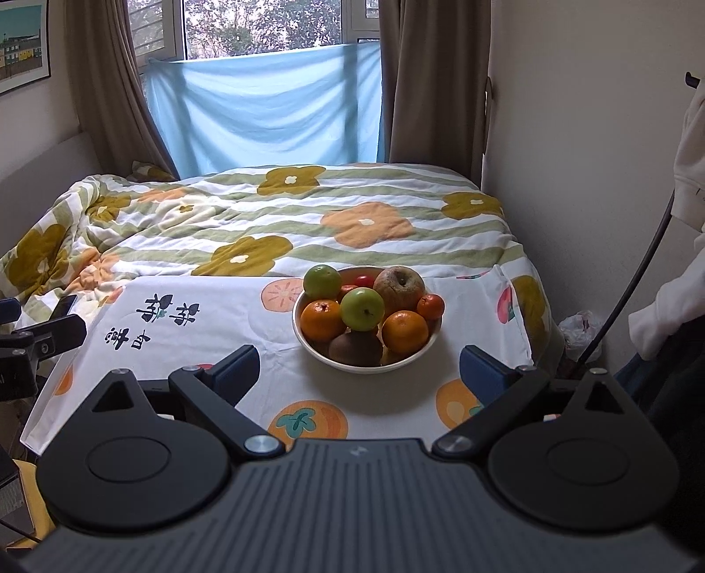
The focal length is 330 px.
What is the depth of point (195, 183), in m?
1.313
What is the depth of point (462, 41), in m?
1.157
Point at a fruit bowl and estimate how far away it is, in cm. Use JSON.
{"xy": [324, 359], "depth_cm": 36.6}
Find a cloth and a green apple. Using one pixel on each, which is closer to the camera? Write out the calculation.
Cloth: pixel (297, 106), depth: about 151.6 cm
Green apple: pixel (363, 305), depth: about 37.8 cm
Comparison: 37.8 < 151.6
Answer: green apple
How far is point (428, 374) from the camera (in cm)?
38.6
